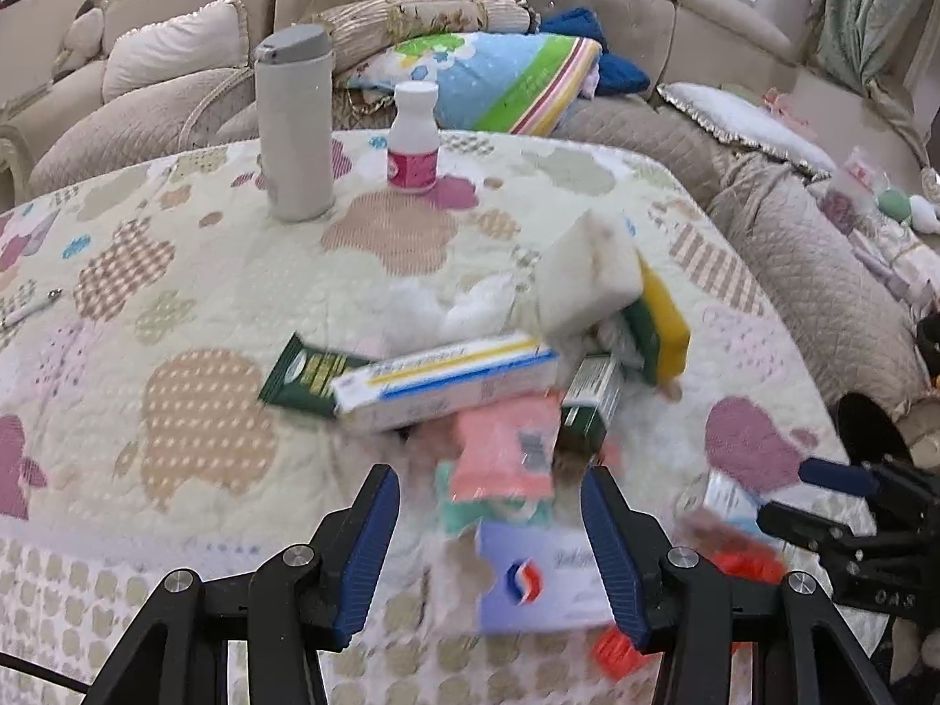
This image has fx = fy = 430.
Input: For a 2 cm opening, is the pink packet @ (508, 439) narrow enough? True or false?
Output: false
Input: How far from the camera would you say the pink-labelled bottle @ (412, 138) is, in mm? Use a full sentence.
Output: In this image, the depth of the pink-labelled bottle @ (412, 138) is roughly 339 mm.
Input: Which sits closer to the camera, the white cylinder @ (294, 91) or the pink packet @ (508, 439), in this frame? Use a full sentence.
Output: Looking at the white cylinder @ (294, 91) and the pink packet @ (508, 439), what sits nearer the lens is the pink packet.
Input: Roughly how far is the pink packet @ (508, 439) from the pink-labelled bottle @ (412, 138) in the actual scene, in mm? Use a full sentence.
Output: The Euclidean distance from the pink packet @ (508, 439) to the pink-labelled bottle @ (412, 138) measures 291 mm.
